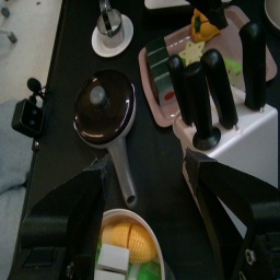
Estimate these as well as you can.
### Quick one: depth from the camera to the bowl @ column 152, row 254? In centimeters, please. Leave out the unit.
22.4

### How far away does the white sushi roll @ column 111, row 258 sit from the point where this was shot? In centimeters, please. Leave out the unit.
20.3

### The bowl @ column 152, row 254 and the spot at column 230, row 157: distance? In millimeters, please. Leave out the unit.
141

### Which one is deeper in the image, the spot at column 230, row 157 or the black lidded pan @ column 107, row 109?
black lidded pan @ column 107, row 109

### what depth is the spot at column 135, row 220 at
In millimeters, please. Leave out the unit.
227

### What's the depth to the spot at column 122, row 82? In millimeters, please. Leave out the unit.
306

